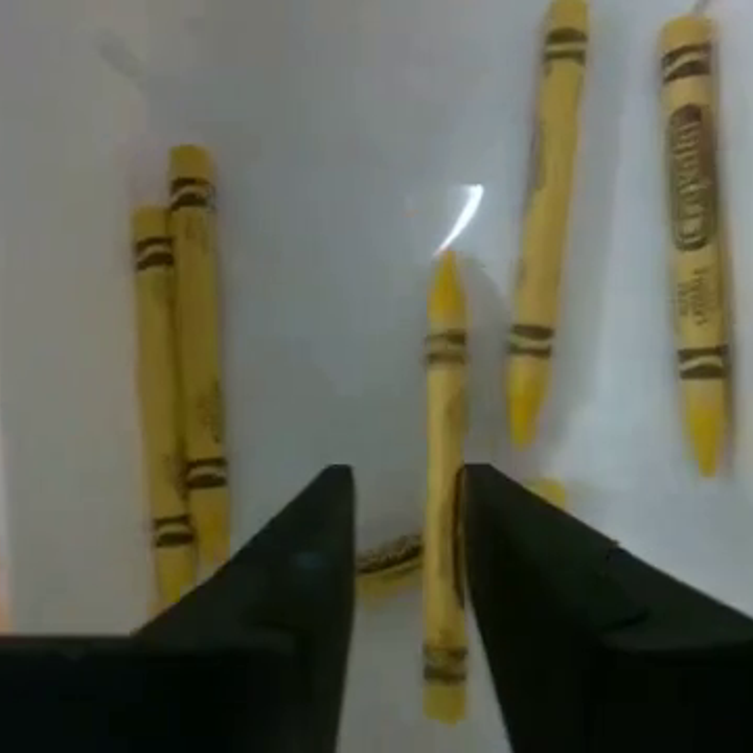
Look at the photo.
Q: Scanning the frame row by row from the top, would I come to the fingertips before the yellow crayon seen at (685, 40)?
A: no
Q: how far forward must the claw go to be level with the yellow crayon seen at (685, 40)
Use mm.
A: 52
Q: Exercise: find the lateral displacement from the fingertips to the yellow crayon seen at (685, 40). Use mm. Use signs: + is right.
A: 56
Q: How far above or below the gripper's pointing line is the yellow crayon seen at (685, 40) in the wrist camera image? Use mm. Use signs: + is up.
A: 74
